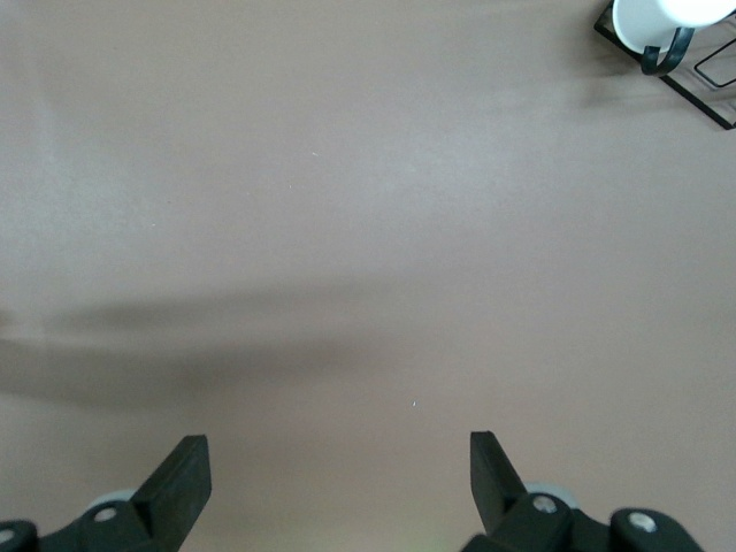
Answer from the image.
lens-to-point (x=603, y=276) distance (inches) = 24
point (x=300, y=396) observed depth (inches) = 25
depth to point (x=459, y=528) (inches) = 26
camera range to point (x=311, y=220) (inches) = 24
